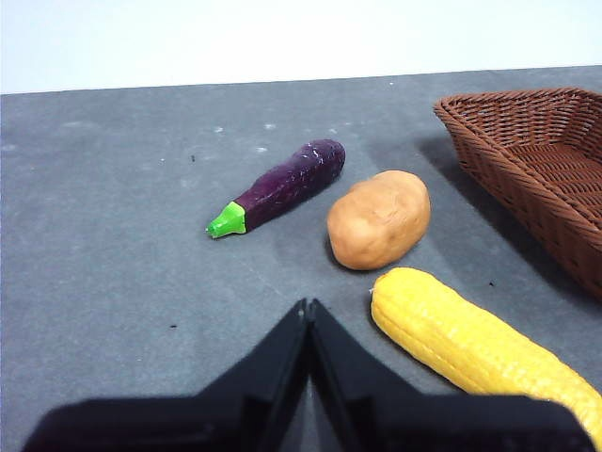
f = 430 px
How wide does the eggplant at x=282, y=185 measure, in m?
0.039 m
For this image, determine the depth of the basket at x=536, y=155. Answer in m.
0.459 m
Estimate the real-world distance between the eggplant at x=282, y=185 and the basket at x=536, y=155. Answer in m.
0.284 m
